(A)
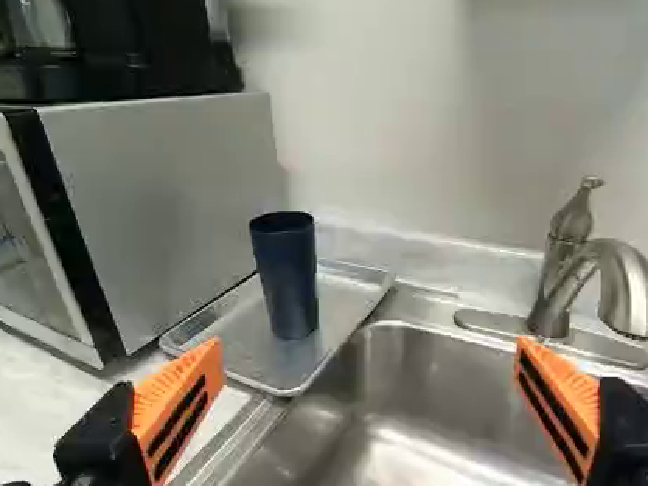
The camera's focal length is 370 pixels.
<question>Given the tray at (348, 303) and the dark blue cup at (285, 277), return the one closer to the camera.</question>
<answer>the dark blue cup</answer>
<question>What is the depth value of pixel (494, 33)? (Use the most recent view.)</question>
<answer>50.2 cm</answer>
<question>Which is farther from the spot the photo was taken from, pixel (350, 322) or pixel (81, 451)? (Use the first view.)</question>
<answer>pixel (350, 322)</answer>
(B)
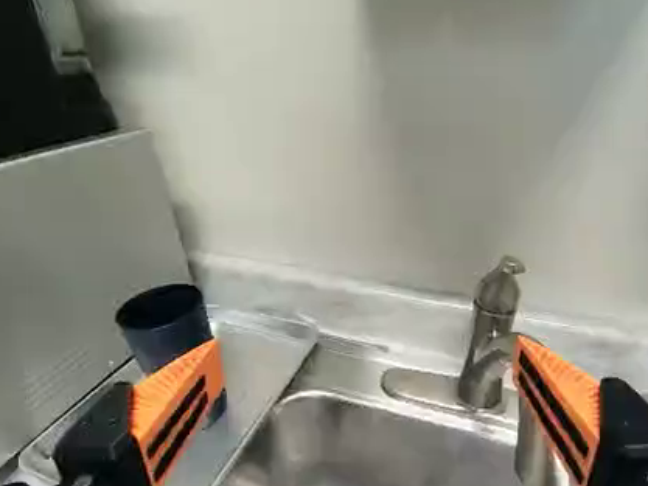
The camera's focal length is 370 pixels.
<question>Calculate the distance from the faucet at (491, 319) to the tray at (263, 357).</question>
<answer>34.2 cm</answer>
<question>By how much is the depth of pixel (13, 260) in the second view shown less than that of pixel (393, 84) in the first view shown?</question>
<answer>18.3 cm</answer>
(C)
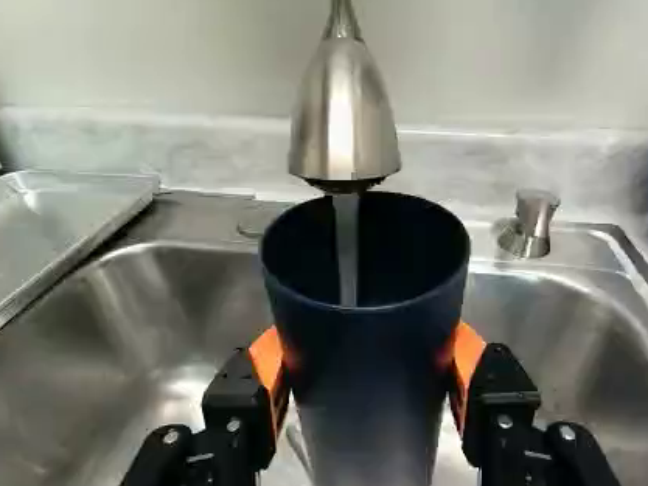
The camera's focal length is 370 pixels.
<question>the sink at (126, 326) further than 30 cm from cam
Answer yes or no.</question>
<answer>yes</answer>
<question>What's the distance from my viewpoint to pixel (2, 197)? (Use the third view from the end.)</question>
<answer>41.3 cm</answer>
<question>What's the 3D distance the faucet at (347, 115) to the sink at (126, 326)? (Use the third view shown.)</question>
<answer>40.0 cm</answer>
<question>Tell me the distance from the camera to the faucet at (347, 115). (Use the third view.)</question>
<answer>16.0 cm</answer>
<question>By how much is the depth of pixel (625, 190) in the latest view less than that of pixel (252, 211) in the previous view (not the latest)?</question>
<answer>21.9 cm</answer>
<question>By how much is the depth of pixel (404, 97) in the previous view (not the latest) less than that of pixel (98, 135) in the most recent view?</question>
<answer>7.6 cm</answer>
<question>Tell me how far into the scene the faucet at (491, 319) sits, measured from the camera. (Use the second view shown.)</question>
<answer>38.8 cm</answer>
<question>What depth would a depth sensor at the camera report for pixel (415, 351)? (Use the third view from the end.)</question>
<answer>55.4 cm</answer>
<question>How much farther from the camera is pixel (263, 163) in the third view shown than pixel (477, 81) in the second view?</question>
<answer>8.1 cm</answer>
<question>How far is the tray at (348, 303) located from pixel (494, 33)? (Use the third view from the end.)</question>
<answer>44.6 cm</answer>
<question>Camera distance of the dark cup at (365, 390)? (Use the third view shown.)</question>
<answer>12.4 cm</answer>
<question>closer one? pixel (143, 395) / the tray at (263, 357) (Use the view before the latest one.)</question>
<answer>pixel (143, 395)</answer>
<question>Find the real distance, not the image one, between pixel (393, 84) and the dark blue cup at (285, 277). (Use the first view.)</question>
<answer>35.2 cm</answer>
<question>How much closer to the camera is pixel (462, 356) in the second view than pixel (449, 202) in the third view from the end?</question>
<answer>8.0 cm</answer>
